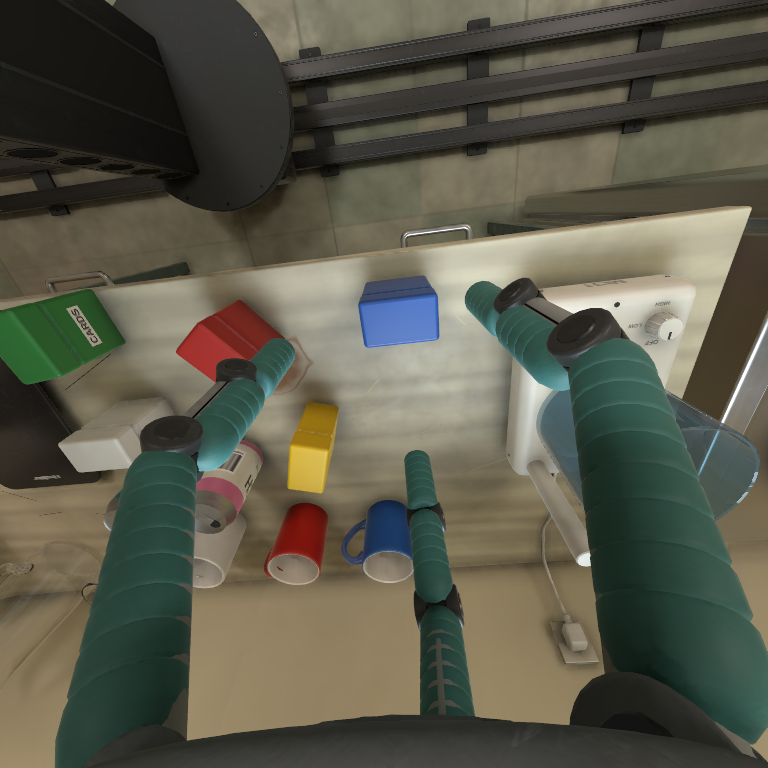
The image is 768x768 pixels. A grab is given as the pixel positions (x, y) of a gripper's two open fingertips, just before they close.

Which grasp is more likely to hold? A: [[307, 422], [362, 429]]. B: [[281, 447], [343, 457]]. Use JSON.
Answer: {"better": "B", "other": "slips"}

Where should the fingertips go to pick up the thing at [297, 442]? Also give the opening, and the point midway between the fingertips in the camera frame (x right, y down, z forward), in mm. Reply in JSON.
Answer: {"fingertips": [[285, 449], [338, 456]], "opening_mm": 67, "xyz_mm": [-91, 88, 411]}

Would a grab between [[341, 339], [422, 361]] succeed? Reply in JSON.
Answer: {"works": false, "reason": "slips"}

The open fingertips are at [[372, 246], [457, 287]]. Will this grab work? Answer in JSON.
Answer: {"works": false, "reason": "slips"}

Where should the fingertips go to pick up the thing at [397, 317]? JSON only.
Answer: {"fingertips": [[383, 275], [407, 345]]}

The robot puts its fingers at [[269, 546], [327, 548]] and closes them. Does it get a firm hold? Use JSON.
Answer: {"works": true}

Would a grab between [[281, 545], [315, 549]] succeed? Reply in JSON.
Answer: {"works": false, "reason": "too_narrow"}

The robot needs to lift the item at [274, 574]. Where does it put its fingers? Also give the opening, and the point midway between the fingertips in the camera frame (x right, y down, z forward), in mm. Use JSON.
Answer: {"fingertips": [[269, 545], [326, 556]], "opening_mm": 90, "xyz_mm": [-134, 262, 507]}

